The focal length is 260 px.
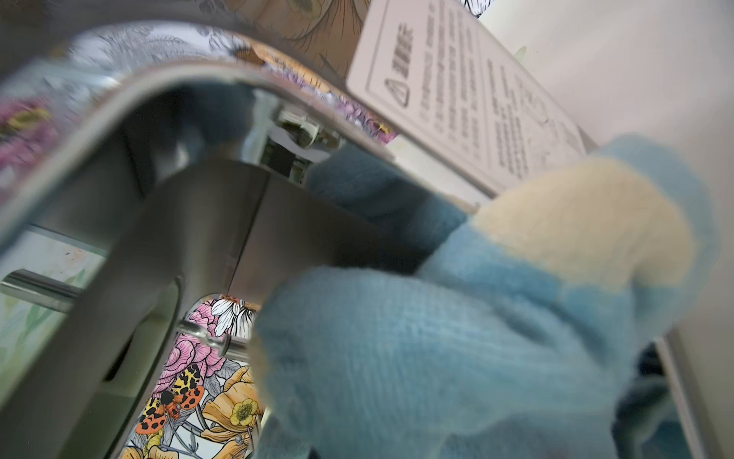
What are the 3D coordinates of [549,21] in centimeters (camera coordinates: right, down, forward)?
(18.2, -19.6, 24.8)

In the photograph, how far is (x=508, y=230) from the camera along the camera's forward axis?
5.7cm

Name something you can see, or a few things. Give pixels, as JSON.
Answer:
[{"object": "blue cloth", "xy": [436, 358]}]

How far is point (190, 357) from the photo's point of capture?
61.8 cm

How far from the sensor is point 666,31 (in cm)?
15.6

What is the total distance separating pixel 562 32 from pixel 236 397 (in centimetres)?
84.1

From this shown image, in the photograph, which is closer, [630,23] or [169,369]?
[630,23]

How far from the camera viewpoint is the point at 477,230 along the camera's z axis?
0.06 metres

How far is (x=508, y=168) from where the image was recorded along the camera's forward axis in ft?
0.27

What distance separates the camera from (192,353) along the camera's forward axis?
0.62 metres

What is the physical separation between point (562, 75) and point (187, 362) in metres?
0.81

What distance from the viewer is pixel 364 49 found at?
6.8cm

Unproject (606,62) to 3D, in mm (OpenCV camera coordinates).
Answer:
(174, -117, 181)

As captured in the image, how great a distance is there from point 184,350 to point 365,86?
74.9 centimetres

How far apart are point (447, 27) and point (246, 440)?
2.769 ft

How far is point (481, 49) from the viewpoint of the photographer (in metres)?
0.09

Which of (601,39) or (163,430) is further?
(163,430)

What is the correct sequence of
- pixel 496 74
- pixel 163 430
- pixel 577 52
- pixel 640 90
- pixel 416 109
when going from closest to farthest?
pixel 416 109 → pixel 496 74 → pixel 640 90 → pixel 577 52 → pixel 163 430
